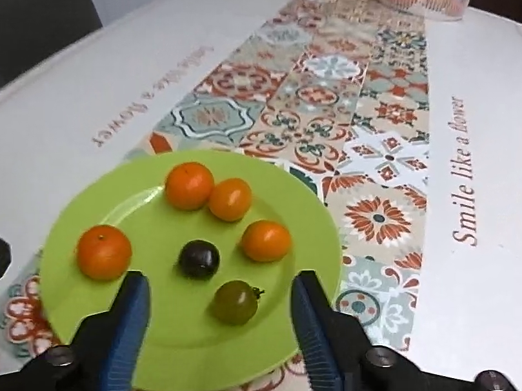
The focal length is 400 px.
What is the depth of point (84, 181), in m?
0.37
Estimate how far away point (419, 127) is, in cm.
41.8
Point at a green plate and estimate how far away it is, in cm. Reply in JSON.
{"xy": [188, 367], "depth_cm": 21.3}
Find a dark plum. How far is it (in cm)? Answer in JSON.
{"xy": [198, 259], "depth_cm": 26.5}
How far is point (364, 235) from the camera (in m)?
0.30
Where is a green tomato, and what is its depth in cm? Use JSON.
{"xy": [235, 302], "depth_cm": 23.6}
